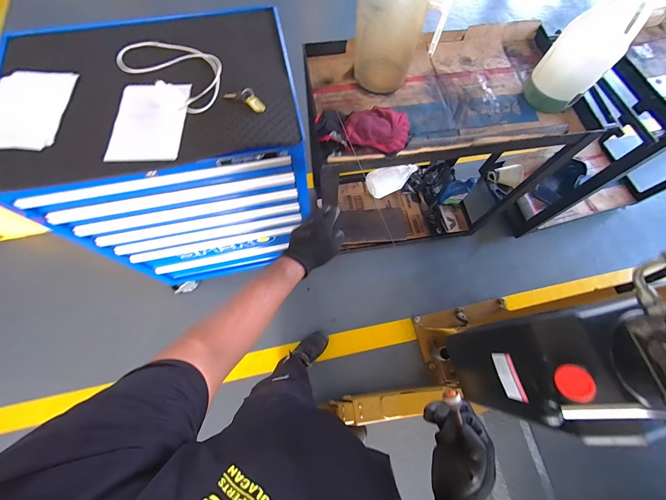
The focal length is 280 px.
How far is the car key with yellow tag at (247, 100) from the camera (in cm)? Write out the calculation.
Endpoints: (224, 94), (264, 111)
True size ≈ 9.6 cm
Size in the image = √((264 - 224)² + (111 - 94)²) = 43 px
Distance from the camera = focal length · true size / size in the image = 280 · 9.6 / 43 = 62.5 cm
